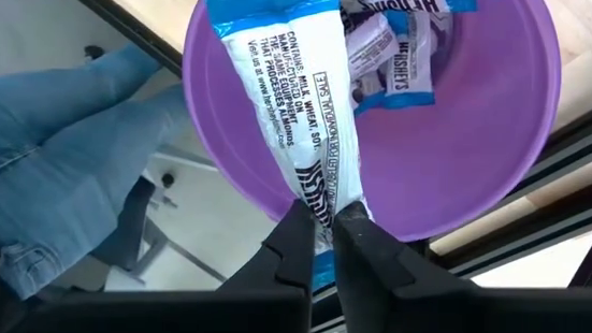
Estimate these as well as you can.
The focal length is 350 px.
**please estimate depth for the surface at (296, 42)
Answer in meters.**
Roughly 0.083 m from the viewpoint.

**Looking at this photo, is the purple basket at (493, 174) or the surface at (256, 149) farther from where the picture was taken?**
The surface at (256, 149) lies farther out.

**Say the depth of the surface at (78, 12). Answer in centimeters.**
The surface at (78, 12) sits about 124.7 cm away.

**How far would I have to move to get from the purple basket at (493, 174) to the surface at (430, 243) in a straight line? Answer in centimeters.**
I'd say 18.3 cm.

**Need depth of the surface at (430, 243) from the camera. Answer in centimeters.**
Around 30.9 cm.

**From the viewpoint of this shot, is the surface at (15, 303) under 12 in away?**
No

